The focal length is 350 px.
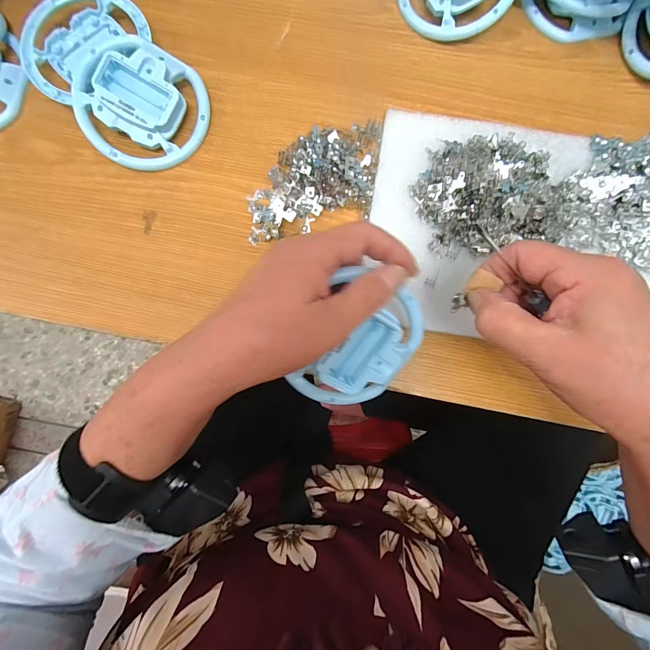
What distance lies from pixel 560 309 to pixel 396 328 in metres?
0.090

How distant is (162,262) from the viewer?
0.293 m

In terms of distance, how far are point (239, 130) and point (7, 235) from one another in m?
0.217

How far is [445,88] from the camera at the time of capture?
318 mm

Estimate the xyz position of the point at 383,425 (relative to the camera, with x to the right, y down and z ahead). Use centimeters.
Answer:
(11.0, 18.9, 65.0)

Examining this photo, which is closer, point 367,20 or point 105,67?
point 105,67

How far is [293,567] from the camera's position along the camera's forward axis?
230 mm

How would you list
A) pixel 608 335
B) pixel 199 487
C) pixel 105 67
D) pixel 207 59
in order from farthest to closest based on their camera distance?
pixel 207 59 → pixel 105 67 → pixel 199 487 → pixel 608 335

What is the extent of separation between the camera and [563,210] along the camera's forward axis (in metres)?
0.295

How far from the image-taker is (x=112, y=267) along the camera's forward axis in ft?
0.960

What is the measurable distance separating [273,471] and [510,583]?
0.983ft

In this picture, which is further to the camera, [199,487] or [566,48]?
[566,48]

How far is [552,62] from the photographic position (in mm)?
322

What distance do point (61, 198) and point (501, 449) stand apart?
55.4 cm

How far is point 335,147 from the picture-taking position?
294 mm

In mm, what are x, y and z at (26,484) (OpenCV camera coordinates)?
(-183, 97, 213)

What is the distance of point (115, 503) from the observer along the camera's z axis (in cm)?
20.6

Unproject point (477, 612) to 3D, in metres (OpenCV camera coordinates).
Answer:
(0.099, 0.188, 0.227)

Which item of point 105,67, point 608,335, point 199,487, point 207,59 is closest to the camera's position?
point 608,335

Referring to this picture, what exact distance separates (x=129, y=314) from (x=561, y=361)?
30.7cm

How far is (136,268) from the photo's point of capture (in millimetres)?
293

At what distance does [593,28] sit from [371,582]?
503 millimetres

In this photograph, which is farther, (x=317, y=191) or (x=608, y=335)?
(x=317, y=191)
